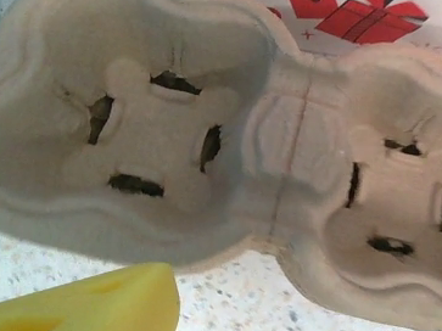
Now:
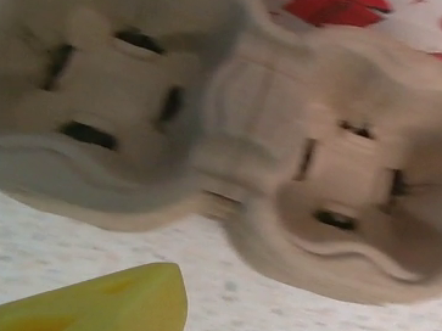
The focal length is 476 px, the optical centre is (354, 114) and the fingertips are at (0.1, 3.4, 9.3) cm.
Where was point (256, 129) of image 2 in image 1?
[295, 164]
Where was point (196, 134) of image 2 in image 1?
[237, 176]
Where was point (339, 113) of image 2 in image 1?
[382, 133]
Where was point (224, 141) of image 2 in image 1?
[264, 181]
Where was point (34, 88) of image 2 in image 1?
[79, 144]
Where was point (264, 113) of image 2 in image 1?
[302, 147]
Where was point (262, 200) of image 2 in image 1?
[309, 237]
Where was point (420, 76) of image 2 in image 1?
out of view
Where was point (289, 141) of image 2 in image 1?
[331, 172]
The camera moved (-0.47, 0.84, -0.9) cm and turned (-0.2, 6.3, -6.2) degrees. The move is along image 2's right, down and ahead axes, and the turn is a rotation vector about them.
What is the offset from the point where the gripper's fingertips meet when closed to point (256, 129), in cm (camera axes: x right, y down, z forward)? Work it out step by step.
Same point in image 1: (295, 164)
Lens distortion: small
Corrected for the turn = (295, 164) rotated by (0.2, -6.3, 6.2) degrees = (236, 154)
Shift in y = 154 - 129 = 25 px
Pixels from centre = 154 - 114 = 40 px
Depth = (focal length * move down - pixels from centre * move ahead) / shift = (476 * 0.84 - 40 * (-0.9)) / 25 = (399.84 - (-36)) / 25 = 435.84 / 25 = 17.4 cm
Right of the camera = (x - centre x) * depth / focal length = (256 - 354) * 17.4 / 476 = -3.6 cm
Down from the camera = (y - centre y) * depth / focal length = (129 - 114) * 17.4 / 476 = 0.5 cm
From the fingertips = (right, down, depth) - fingertips = (-3.6, 0.5, 17.4) - (0.1, 3.4, 9.3) = (-3.7, -2.9, 8.1) cm
Between the fingers? no
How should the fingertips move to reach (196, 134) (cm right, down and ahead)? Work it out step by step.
Same point in image 1: (237, 176)
Lens distortion: small
Corrected for the turn = (237, 176) rotated by (0.2, -6.3, 6.2) degrees = (174, 160)
Shift in y = 160 - 134 = 26 px
Pixels from centre = 160 - 114 = 46 px
Depth = (focal length * move down - pixels from centre * move ahead) / shift = (476 * 0.84 - 46 * (-0.9)) / 26 = (399.84 - (-41.4)) / 26 = 441.24 / 26 = 17.0 cm
Right of the camera = (x - centre x) * depth / focal length = (196 - 354) * 17.0 / 476 = -5.6 cm
Down from the camera = (y - centre y) * depth / focal length = (134 - 114) * 17.0 / 476 = 0.7 cm
From the fingertips = (right, down, depth) - fingertips = (-5.6, 0.7, 17.0) - (0.1, 3.4, 9.3) = (-5.7, -2.7, 7.7) cm
Between the fingers? no
